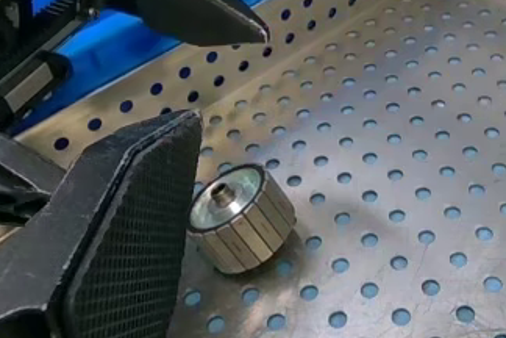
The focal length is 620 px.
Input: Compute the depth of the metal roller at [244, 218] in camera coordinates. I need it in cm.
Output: approximately 21 cm
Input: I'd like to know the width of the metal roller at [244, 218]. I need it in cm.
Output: approximately 3 cm
